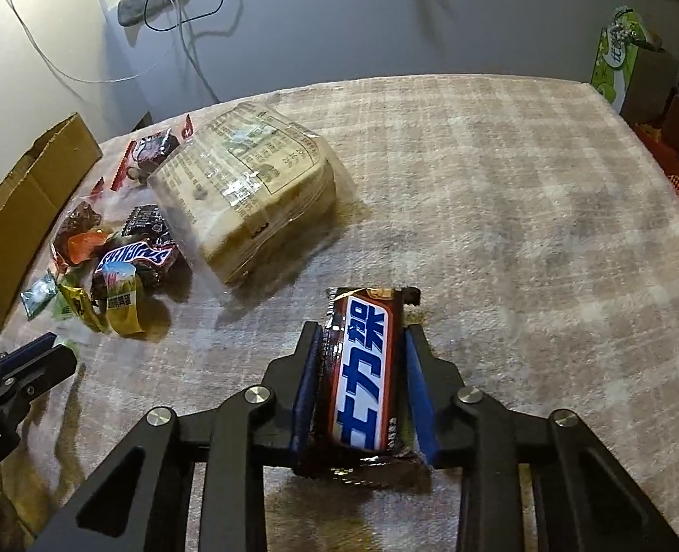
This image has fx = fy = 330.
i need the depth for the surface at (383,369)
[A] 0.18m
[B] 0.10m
B
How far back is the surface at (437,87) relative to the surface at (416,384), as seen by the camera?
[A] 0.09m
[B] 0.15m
B
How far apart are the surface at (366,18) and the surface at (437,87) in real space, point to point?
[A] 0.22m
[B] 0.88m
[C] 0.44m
C
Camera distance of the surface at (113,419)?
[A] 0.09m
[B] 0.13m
B
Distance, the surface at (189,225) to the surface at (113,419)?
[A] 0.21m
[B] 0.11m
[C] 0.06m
B
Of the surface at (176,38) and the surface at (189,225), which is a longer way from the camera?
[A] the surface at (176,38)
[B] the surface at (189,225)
A
